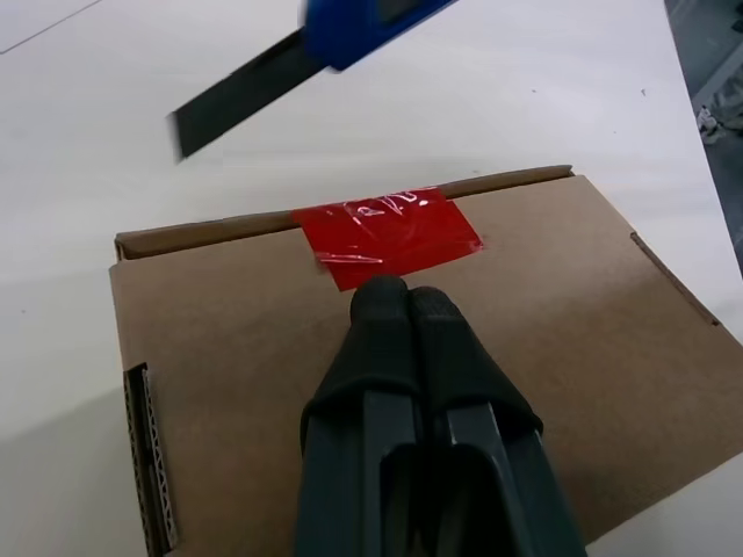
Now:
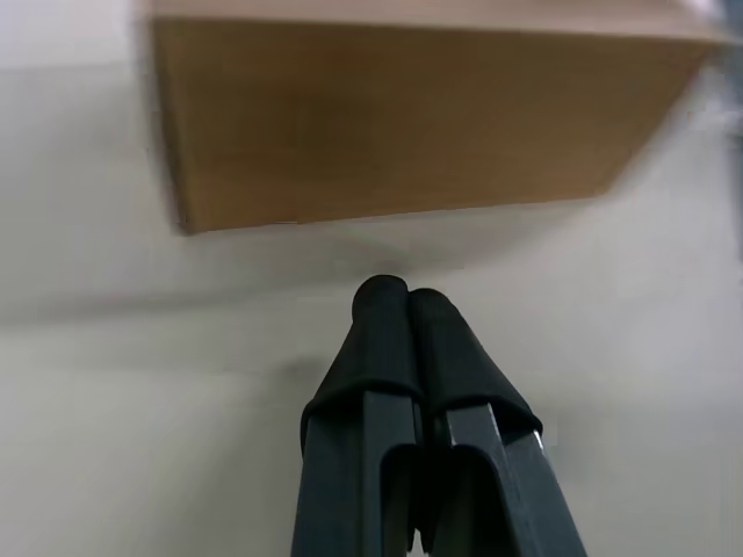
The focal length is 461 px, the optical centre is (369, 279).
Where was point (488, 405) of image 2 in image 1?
on the gripper
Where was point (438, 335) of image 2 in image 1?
on the gripper
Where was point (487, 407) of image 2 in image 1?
on the gripper
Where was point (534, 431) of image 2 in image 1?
on the gripper
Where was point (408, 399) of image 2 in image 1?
on the gripper
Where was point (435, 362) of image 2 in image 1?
on the gripper
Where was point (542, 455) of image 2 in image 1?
on the gripper
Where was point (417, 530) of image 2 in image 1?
on the gripper
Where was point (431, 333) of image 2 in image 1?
on the gripper
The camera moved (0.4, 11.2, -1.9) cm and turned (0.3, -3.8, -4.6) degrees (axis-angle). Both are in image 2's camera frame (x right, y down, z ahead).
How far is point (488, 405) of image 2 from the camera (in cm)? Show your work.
Same point in image 1: it moves with the camera, so can't triangulate
Depth by eye: about 6.3 cm
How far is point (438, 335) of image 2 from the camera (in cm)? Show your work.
Same point in image 1: it moves with the camera, so can't triangulate
Depth by eye: about 7.5 cm
